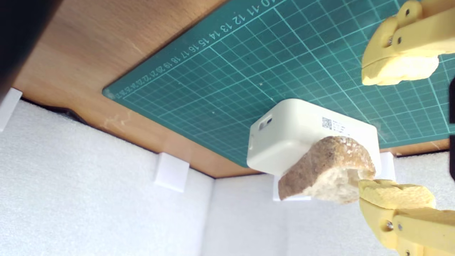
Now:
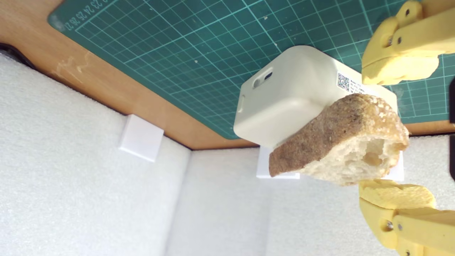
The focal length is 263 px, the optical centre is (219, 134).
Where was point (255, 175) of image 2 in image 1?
[271, 198]
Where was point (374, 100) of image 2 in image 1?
[344, 140]
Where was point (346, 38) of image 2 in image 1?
[322, 93]
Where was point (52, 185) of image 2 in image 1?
[103, 217]
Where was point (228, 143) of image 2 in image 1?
[245, 171]
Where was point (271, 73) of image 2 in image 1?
[271, 119]
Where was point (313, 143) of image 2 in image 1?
[306, 173]
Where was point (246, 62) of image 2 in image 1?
[251, 110]
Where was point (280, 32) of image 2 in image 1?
[273, 91]
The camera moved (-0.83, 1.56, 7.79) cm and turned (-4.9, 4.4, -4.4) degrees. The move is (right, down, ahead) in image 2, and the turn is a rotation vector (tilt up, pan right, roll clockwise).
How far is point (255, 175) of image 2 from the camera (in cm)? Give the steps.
Match in image 1: (271, 198)
Lens distortion: small
Without the rotation = (271, 198) rotated by (4.9, -4.4, 4.4) degrees = (246, 177)
Shift in x = 246 − 255 = -9 px, too small to triangulate
Depth by eye ≈ 47.4 cm
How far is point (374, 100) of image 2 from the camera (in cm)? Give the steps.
Match in image 1: (344, 140)
Lens distortion: small
Without the rotation = (344, 140) rotated by (4.9, -4.4, 4.4) degrees = (320, 126)
Shift in x = 320 − 374 = -54 px
Pixels from centre = 320 − 219 = 101 px
Depth = (focal length × move right − pixels from centre × move ahead) / shift = (263 × (-0.83) − 101 × 7.79) / (-54) = (-218.29 − 786.79) / (-54) = -1005.08 / (-54) = 18.6 cm
